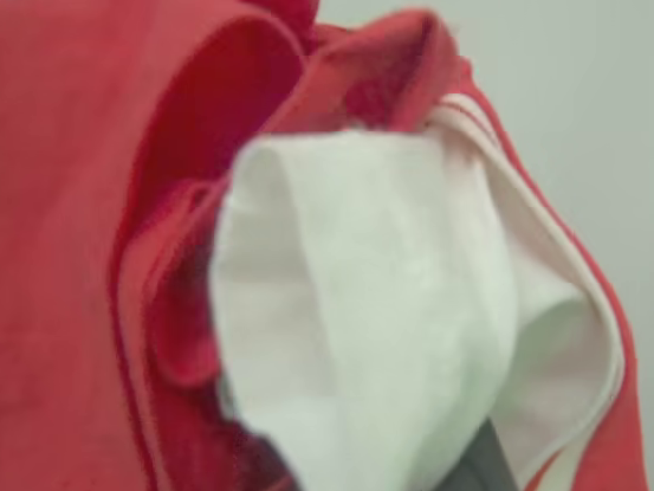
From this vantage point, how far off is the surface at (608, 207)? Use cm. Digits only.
51.8

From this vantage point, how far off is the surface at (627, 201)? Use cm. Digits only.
50.4

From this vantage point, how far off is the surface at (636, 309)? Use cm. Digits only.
51.6

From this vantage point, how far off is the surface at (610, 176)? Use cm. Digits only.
50.9

